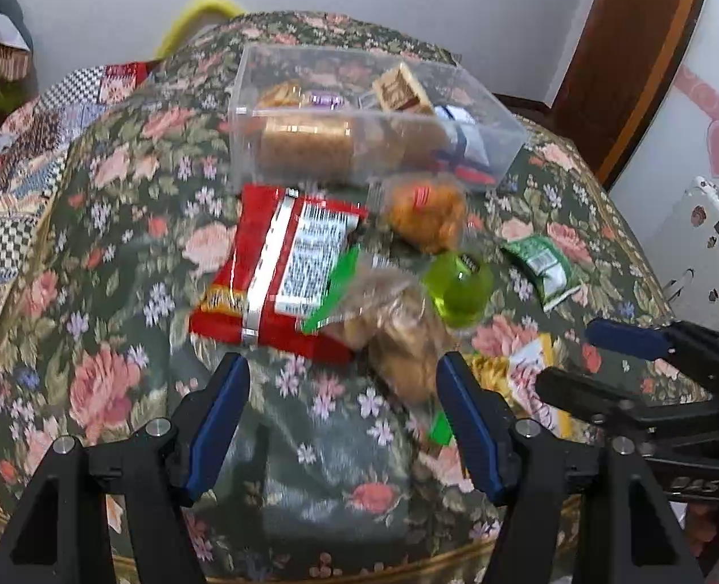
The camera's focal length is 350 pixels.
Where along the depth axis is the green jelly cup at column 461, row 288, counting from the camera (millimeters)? 206
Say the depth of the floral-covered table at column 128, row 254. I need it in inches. 8.3
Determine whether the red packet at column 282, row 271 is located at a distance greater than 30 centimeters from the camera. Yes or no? no
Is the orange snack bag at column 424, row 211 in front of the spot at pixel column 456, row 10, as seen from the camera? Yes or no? yes
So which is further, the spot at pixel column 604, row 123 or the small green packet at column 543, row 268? spot at pixel column 604, row 123
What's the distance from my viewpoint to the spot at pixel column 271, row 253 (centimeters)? 20.1
